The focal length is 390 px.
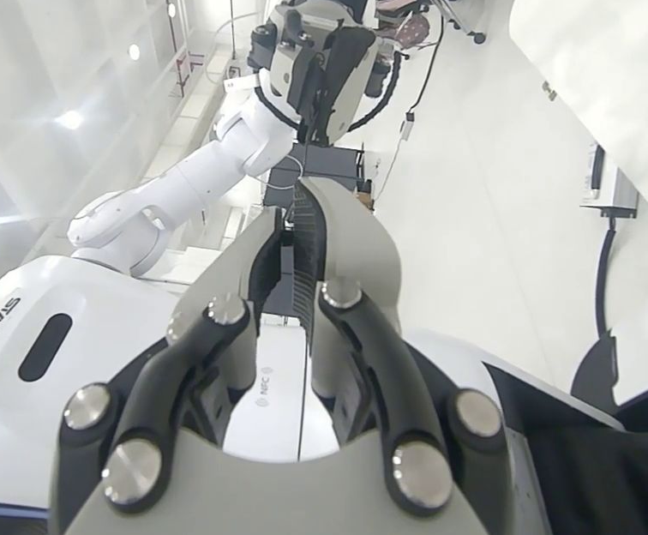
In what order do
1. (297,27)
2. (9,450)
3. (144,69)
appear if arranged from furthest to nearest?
(144,69) > (9,450) > (297,27)

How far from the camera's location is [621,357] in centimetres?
77.5

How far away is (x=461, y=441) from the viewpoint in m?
0.074

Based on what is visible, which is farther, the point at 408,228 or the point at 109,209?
the point at 408,228

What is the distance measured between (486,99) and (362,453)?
8.014ft

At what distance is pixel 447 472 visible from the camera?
0.065 m

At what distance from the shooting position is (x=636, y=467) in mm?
639

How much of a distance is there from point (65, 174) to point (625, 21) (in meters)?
6.127

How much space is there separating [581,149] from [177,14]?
726.8 centimetres

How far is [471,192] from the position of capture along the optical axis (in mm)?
2246

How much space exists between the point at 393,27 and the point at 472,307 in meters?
1.810

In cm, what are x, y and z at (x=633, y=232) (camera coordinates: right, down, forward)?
(87.4, -11.8, 119.8)

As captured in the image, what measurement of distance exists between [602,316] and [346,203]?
4.756ft

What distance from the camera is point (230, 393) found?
9.0 centimetres

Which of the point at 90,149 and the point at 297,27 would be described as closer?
the point at 297,27

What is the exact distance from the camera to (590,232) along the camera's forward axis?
1.360m

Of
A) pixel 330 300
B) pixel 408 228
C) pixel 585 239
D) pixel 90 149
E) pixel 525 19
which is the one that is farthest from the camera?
pixel 90 149

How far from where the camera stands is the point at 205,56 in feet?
22.232

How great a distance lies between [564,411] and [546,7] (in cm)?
56.5

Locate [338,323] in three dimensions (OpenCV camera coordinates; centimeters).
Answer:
(0.2, 1.1, 8.9)

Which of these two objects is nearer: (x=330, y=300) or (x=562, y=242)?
(x=330, y=300)

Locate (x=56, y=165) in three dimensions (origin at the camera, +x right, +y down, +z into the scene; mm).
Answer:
(-3703, -1405, 4702)

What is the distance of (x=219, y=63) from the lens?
22.062 feet
